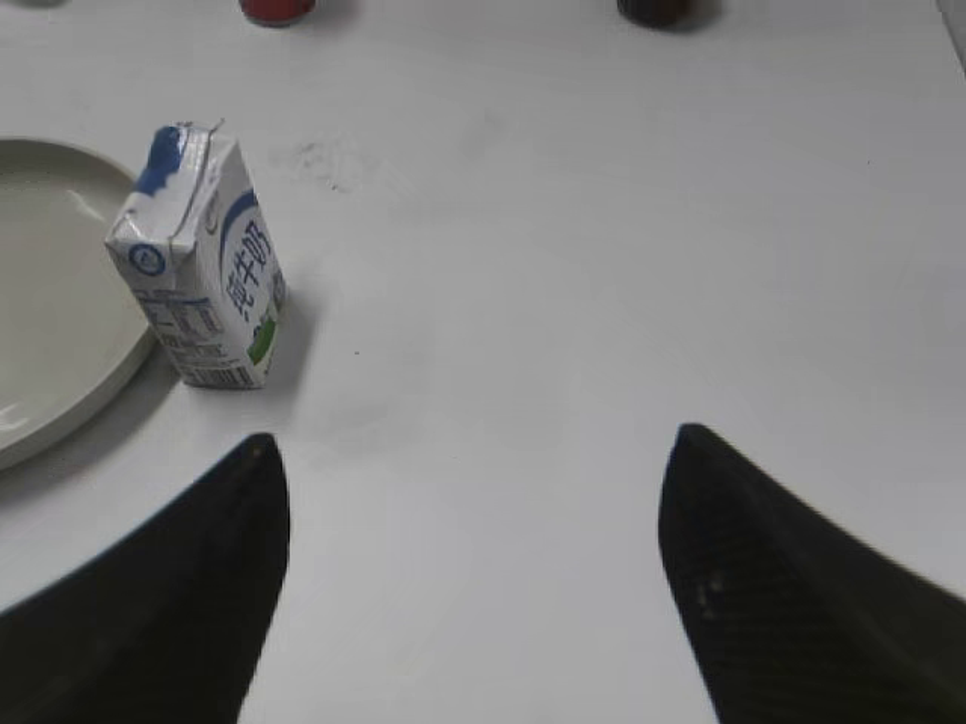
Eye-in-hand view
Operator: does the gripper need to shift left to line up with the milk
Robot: yes
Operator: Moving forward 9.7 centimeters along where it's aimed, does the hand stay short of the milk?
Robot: yes
